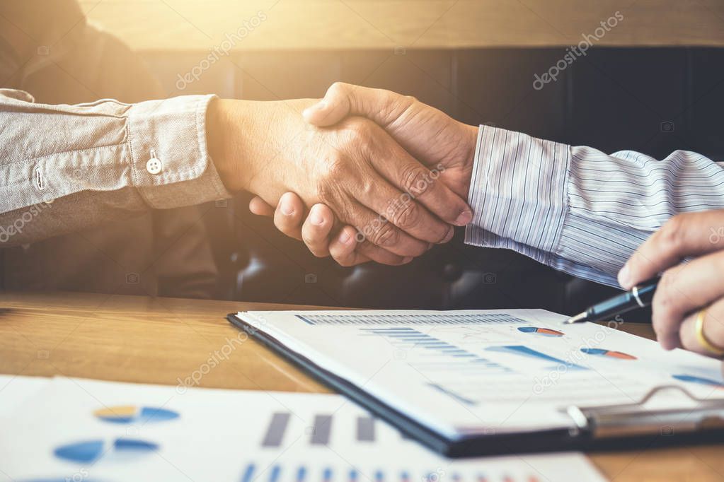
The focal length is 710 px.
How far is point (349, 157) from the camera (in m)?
0.60
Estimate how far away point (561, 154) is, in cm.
60.4
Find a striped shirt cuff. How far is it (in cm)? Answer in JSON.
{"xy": [518, 192], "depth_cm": 60.2}
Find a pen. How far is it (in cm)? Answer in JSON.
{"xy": [619, 303], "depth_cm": 43.1}
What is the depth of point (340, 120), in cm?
60.9
